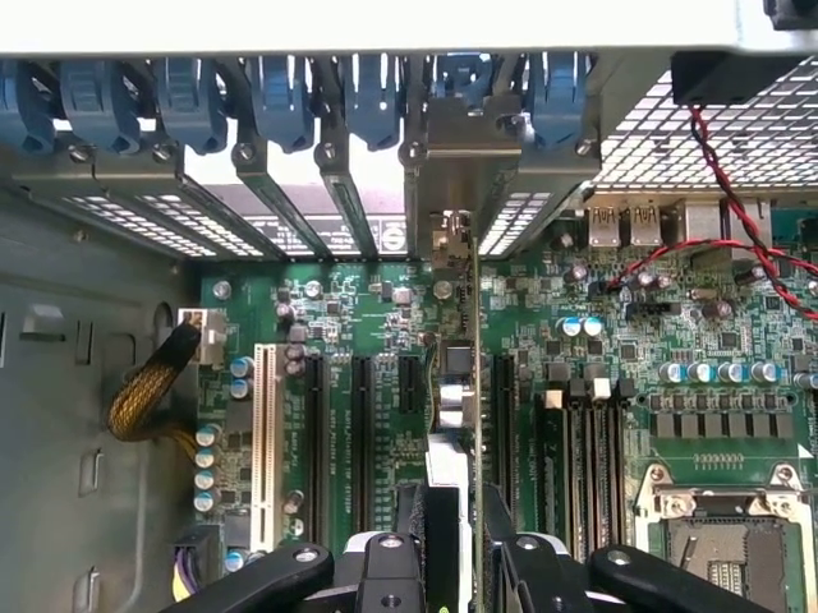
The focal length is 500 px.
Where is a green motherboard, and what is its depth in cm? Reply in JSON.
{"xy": [370, 319], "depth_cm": 22.8}
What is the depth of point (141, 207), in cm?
14.5
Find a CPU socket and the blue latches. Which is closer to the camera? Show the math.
CPU socket: pixel (716, 542), depth: about 21.5 cm
Blue latches: pixel (370, 96), depth: about 10.7 cm
Comparison: 10.7 < 21.5
Answer: blue latches
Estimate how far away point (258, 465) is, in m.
0.211
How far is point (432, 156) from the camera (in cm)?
11.6
